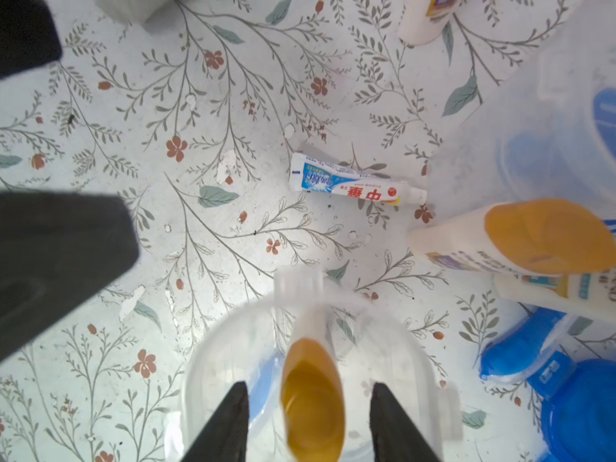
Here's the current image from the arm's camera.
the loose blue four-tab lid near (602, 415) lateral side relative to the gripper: right
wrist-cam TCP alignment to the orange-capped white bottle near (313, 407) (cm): 0.1 right, 0.2 down
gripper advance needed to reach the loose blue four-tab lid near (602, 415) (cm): 7.2
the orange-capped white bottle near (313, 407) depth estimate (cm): 9.5
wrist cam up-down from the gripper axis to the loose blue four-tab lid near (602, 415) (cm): 11.6 down
